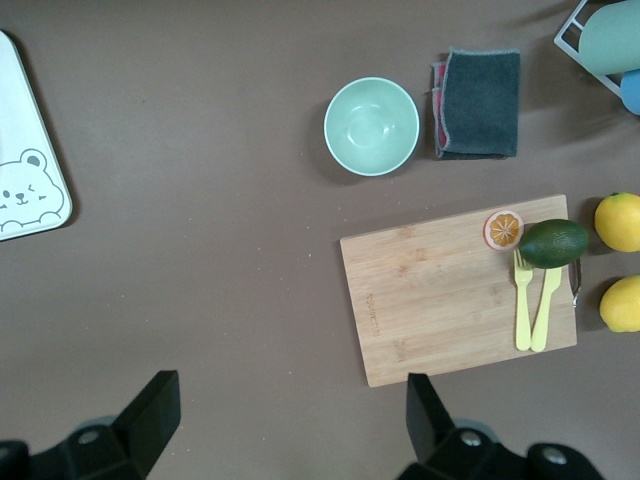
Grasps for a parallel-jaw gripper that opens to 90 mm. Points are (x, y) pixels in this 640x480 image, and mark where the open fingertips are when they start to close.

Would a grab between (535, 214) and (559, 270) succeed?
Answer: Yes

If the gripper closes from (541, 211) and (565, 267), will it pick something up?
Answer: Yes

